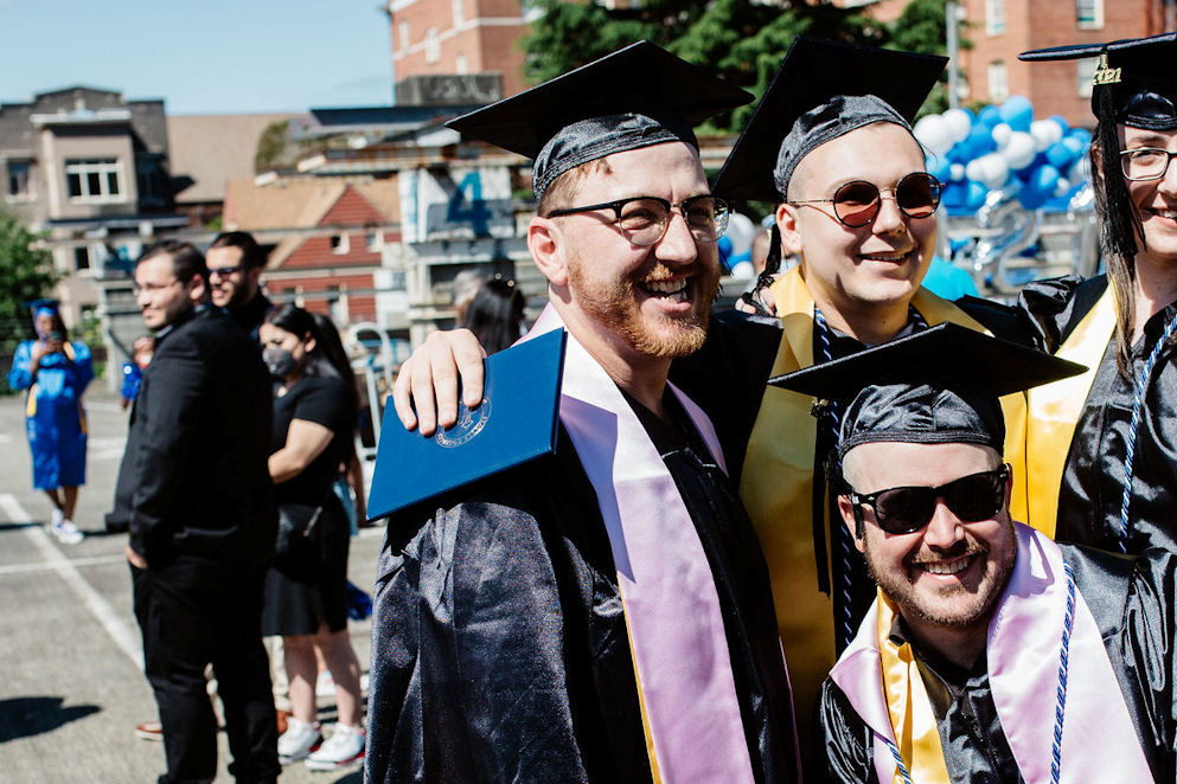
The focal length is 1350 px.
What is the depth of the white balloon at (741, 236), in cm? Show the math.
Opposite edges: (736, 211), (736, 255)
Real span ≈ 39.9 cm
Apparent span = 255 − 211 = 44 px
Depth = focal length × real span ÷ apparent span = 1350 × 39.9 ÷ 44 = 1224.2 cm
